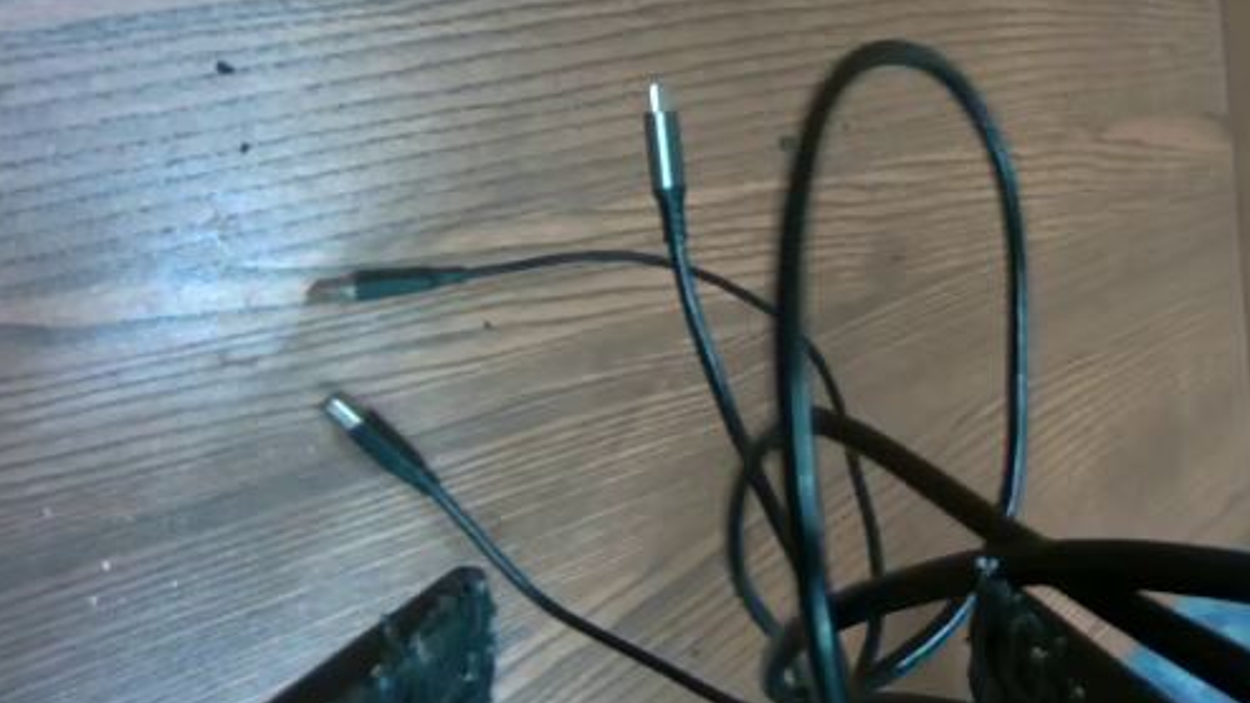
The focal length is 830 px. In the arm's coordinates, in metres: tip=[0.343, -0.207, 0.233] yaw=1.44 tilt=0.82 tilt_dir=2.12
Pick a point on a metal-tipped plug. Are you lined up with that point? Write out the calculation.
Metal-tipped plug: pixel (661, 135)
Spot straight below the gripper: (292, 429)
Gap right in the image ≈ 0.149 m
Gap up in the image ≈ 0.125 m
Image right, in the arm's axes = (cos(yaw), sin(yaw)) = (cos(1.44), sin(1.44)) = (0.130, 0.991)
Image up, in the arm's axes = (-sin(yaw), cos(yaw)) = (-0.991, 0.130)
Move = gap right * image right + gap up * image up = 0.149 * (0.130, 0.991) + 0.125 * (-0.991, 0.130) = (-0.105, 0.164) m
Target = tip + move = (0.343, -0.207) + (-0.105, 0.164) = (0.238, -0.043) m
Length of the move = sqrt((-0.105)^2 + 0.164^2) = 0.195 m
Lined up (within 0.02 m)? 0.195 >= 0.02, so no
